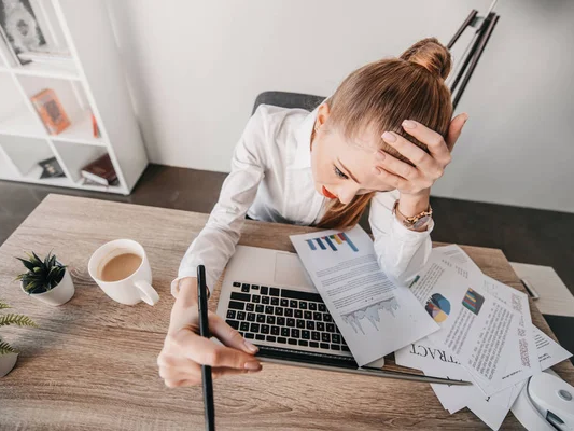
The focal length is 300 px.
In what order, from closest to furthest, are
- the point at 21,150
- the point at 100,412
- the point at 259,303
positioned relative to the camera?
the point at 100,412, the point at 259,303, the point at 21,150

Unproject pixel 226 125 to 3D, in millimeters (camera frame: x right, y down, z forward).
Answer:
(-395, -586, 1935)

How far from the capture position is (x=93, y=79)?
1468mm

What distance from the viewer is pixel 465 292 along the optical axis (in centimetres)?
74

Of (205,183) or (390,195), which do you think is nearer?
(390,195)

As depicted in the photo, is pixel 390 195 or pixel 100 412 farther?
pixel 390 195

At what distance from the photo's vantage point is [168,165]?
220cm

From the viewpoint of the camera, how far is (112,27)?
1.57 metres

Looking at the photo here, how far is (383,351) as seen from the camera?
608mm

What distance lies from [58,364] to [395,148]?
29.6 inches

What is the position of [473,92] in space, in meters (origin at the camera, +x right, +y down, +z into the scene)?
(1.04, -0.69, 1.71)

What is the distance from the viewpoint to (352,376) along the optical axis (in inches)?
23.2

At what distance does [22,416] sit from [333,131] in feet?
2.57

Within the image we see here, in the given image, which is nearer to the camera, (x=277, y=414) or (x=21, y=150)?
(x=277, y=414)

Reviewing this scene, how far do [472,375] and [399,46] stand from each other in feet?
4.98

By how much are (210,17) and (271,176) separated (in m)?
1.05

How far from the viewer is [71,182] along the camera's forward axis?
1.92 m

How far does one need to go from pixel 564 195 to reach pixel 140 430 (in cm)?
279

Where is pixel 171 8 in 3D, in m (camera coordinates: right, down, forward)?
(-0.58, -1.04, 1.48)

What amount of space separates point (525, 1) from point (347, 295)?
5.49 ft

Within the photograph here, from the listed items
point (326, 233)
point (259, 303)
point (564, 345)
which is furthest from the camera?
point (564, 345)

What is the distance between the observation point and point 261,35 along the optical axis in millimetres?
1541

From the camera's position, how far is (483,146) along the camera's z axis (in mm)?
1936
